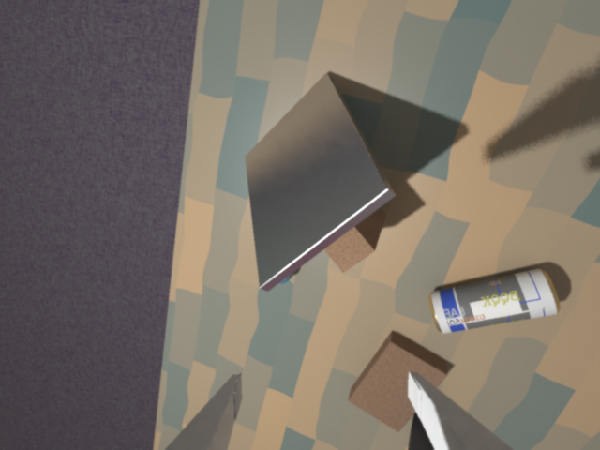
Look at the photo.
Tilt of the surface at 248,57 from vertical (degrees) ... 90 deg
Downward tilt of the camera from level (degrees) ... 65 deg
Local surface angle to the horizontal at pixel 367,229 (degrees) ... 90 deg
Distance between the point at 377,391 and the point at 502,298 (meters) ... 0.228 m
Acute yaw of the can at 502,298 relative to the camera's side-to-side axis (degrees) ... 23 deg
